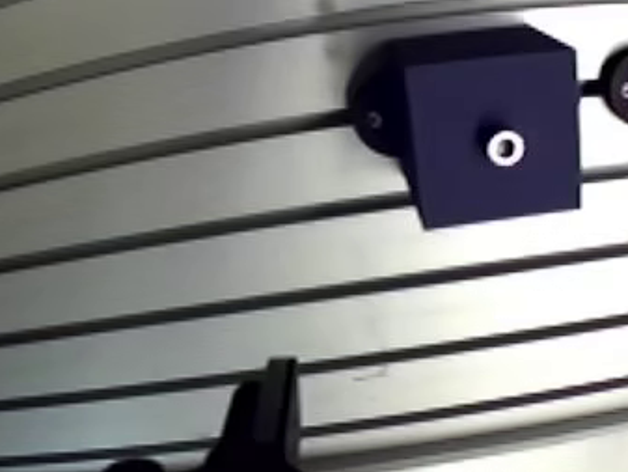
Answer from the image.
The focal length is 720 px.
Tell me: the dark blue block seen at (479,116) or the surface at (263,237), which is nearer the camera? Format: JSON
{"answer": "dark blue block seen at (479,116)"}
Tell me: the surface at (323,443) or the surface at (345,153), which is nearer the camera? Format: JSON
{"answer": "surface at (345,153)"}
the depth at the surface at (397,222)? Answer in millimetres. No need to be exact. Format: JSON
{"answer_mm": 390}
For this image, determine the depth of the surface at (314,394). Answer in millimetres. No need to be exact. Format: JSON
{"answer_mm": 437}
I need the actual distance from the surface at (397,222) to the dark blue block seen at (479,116), not the on-screen one. Answer in millimetres. No need to be exact. Format: JSON
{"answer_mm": 110}
